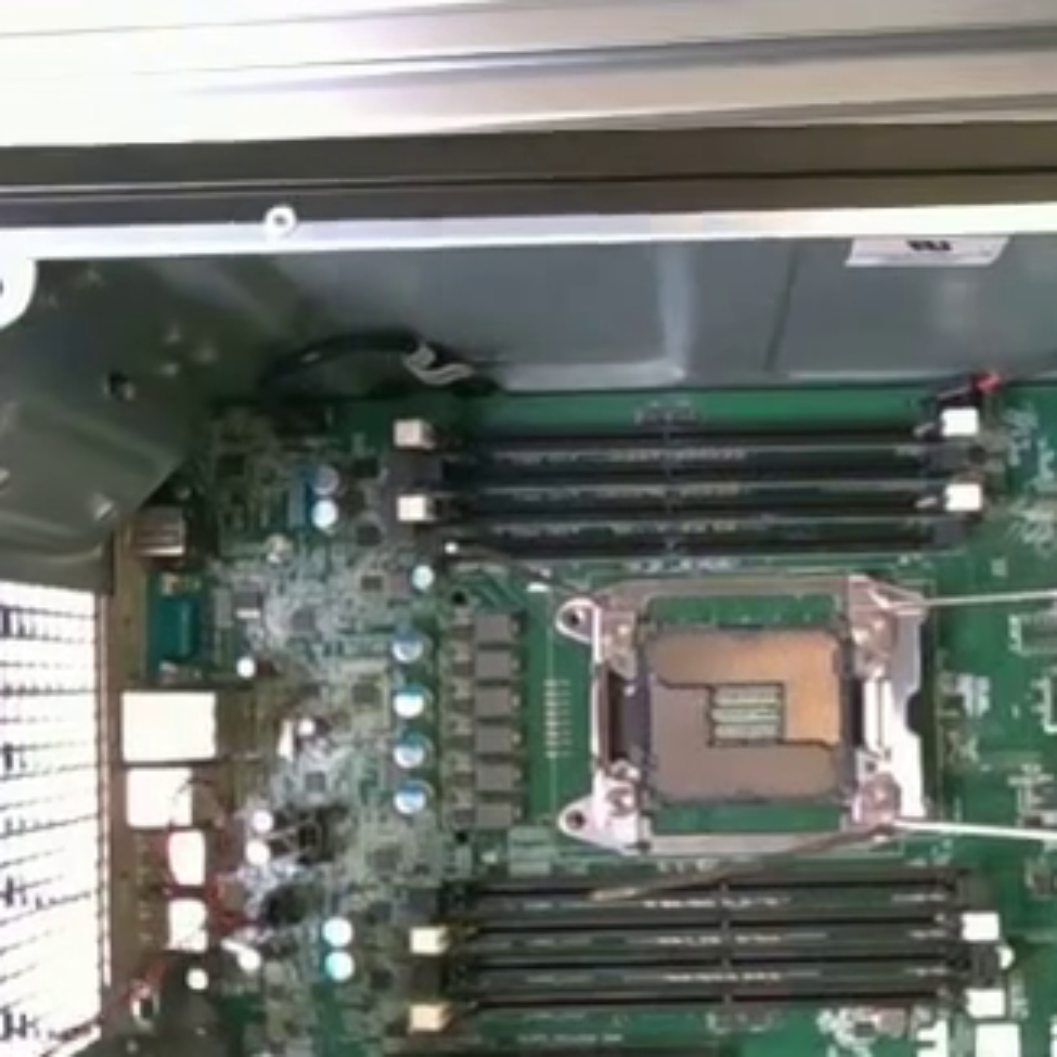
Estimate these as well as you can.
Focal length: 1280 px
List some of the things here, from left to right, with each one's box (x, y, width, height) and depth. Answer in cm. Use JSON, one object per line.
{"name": "black cable", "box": [254, 328, 221, 69], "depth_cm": 31.8}
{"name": "black RAM slot", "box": [429, 517, 537, 42], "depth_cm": 35.9}
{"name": "black RAM slot", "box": [446, 959, 517, 52], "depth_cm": 35.4}
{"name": "black RAM slot", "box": [449, 898, 501, 35], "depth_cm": 35.6}
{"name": "black RAM slot", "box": [452, 924, 504, 45], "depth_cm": 35.6}
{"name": "black RAM slot", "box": [452, 862, 517, 39], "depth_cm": 35.5}

